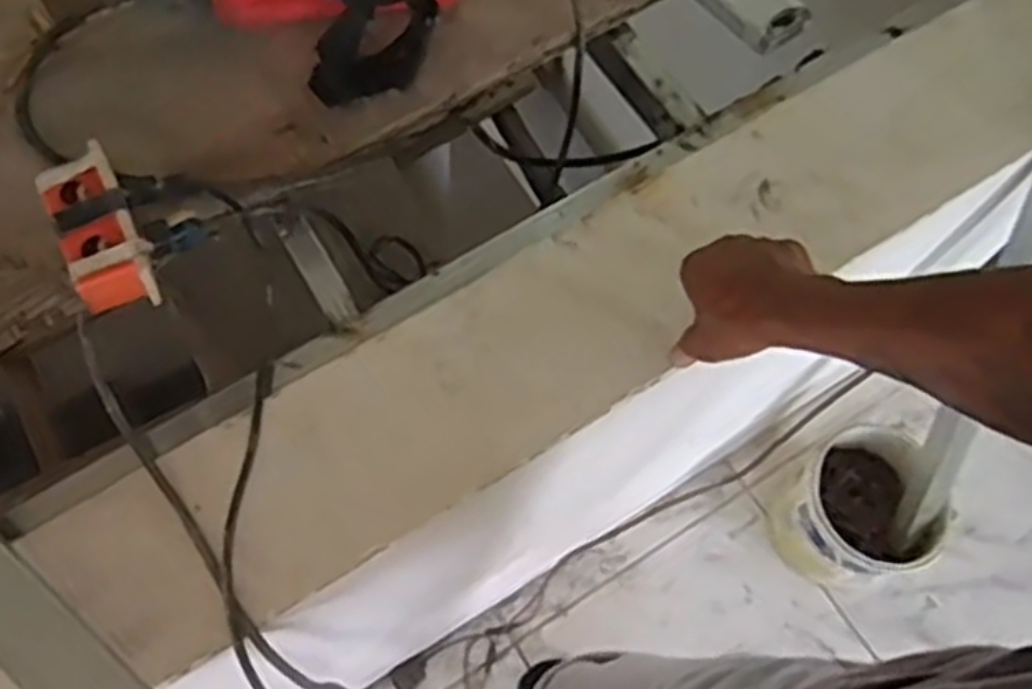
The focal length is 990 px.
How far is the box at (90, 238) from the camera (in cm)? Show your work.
Edges: (88, 146), (160, 304)
Actual span: about 12.8 cm
Span in pixels = sqrt((160 - 88)^2 + (304 - 146)^2) = 174 px
Depth = focal length * actual span / span in pixels = 990 * 12.8 / 174 = 72.8 cm
